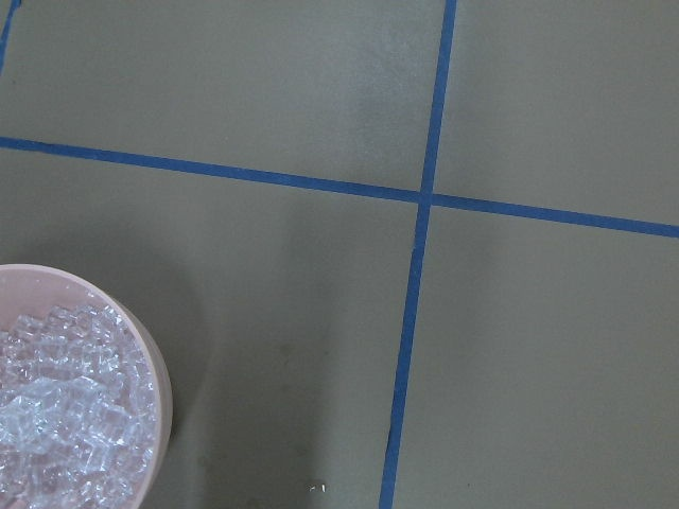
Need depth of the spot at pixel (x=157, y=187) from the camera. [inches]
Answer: Around 16.7 in.
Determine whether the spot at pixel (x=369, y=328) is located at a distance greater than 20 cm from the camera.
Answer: Yes
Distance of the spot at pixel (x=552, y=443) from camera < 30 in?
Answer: Yes
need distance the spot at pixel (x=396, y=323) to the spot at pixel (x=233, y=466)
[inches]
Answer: It's about 6.7 in.
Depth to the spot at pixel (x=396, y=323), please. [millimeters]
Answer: 399 mm, roughly.
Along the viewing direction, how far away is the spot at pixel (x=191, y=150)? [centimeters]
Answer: It's 42.9 cm away.
